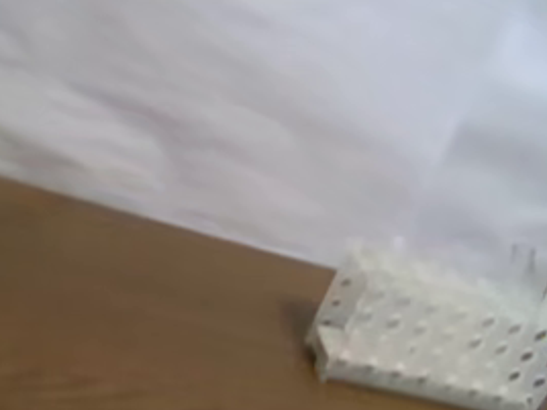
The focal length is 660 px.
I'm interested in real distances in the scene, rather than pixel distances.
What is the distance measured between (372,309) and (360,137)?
0.206 metres

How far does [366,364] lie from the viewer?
1.692 feet

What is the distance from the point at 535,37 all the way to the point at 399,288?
290 mm

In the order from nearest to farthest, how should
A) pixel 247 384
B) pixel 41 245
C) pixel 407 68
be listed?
pixel 247 384, pixel 41 245, pixel 407 68

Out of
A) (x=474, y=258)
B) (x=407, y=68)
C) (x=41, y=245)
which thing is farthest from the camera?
(x=474, y=258)

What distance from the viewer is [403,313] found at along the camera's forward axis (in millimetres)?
504

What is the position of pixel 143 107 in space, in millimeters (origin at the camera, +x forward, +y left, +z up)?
(604, 120, 91)

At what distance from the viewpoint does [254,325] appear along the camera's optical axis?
1.777ft

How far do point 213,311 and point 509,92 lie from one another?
1.120 ft

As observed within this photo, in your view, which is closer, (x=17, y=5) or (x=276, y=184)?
(x=17, y=5)

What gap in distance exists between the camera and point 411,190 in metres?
0.682

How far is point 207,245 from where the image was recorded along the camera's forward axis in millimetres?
642

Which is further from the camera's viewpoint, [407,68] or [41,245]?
[407,68]

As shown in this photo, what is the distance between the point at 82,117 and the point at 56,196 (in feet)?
0.275

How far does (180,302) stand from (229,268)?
0.314 ft

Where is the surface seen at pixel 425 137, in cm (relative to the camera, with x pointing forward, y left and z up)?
(66.2, -13.7, 6.3)

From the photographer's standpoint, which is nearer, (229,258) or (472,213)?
(229,258)

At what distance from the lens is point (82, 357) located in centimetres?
41.9

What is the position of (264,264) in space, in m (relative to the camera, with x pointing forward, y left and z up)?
(0.657, 0.011, -0.058)

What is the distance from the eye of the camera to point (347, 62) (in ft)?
2.034

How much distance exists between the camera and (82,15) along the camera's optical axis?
562 millimetres

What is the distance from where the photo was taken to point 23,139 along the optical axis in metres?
0.598

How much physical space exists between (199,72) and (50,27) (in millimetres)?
139
